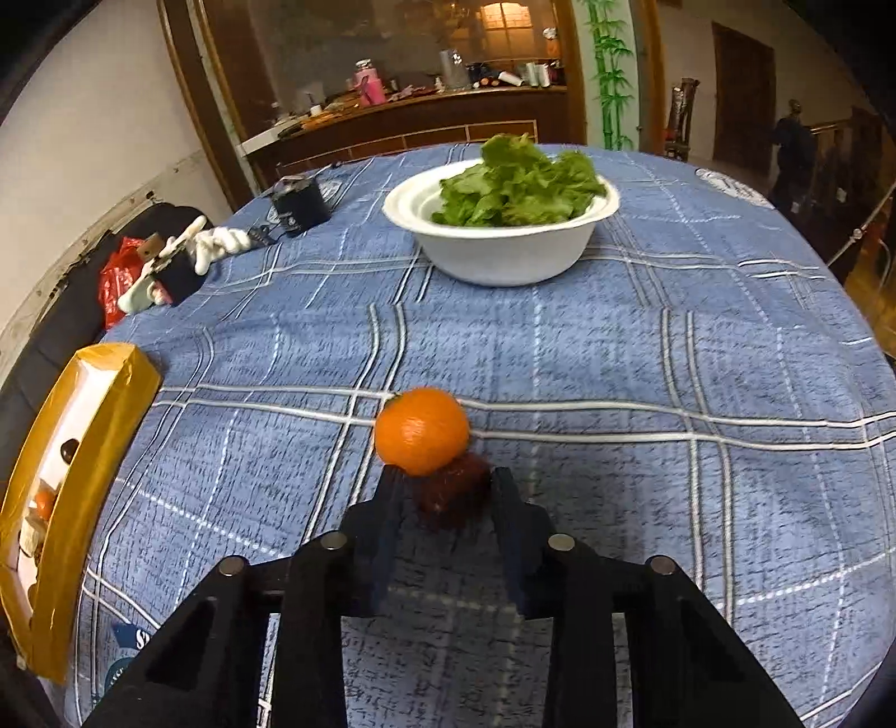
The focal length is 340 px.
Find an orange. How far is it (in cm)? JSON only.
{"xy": [421, 428], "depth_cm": 11.4}
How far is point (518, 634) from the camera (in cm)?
8.9
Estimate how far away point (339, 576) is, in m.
0.069
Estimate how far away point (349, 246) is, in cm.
27.0
